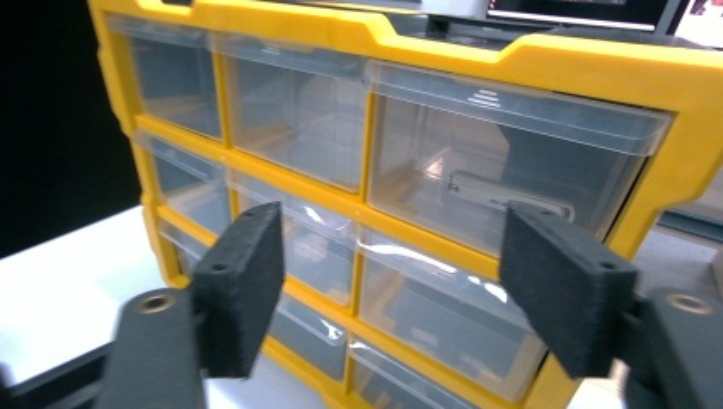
Query: Is the yellow drawer cabinet @ (544, 65) further away from the camera than the spot at pixel (456, 125)?
Result: nope
Query: nearer the camera? the spot at pixel (524, 322) or the white table @ (67, 282)
Result: the spot at pixel (524, 322)
Query: What's the distance to the spot at pixel (353, 312) from the camera position in m? Roughly is fine.
Result: 0.26m
